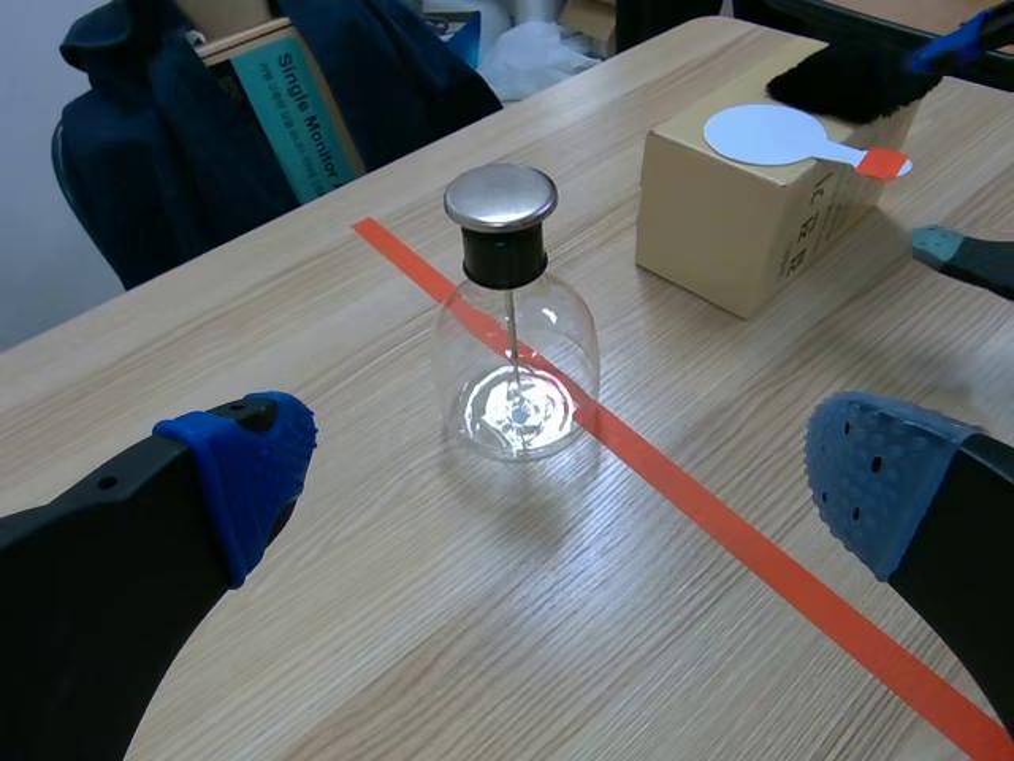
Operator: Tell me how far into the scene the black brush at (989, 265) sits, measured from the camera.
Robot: 0.305 m
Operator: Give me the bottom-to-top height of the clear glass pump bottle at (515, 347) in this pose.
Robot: 0.153 m
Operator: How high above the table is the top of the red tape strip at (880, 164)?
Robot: 0.105 m
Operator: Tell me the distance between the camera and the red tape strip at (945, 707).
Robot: 0.262 m
